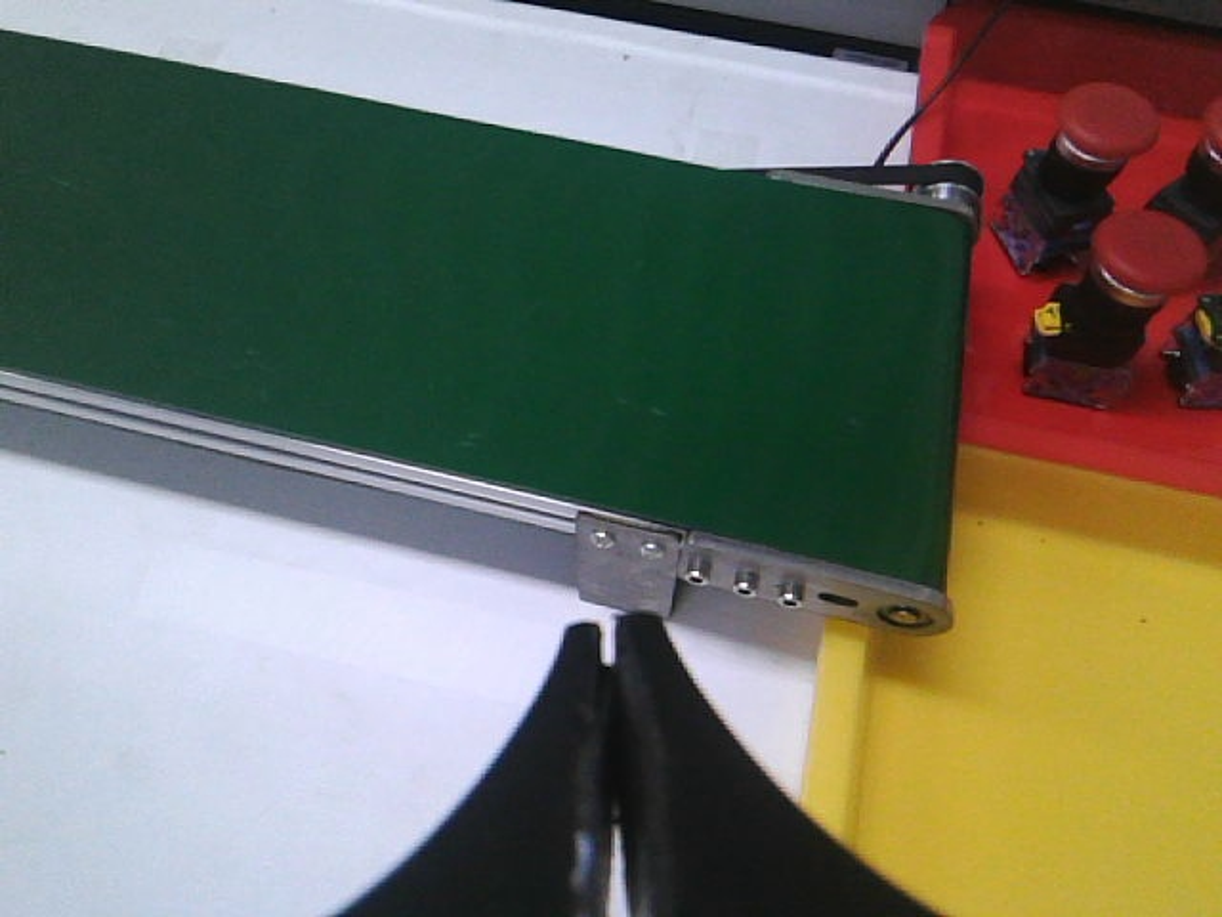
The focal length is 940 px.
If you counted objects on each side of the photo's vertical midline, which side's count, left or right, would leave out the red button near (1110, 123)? left
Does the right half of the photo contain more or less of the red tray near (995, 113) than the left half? more
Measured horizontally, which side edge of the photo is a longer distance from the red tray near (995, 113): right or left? left
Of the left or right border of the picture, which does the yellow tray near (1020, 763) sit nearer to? right
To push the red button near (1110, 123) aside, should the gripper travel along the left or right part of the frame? right
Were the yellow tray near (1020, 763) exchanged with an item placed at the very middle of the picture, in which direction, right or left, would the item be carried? right
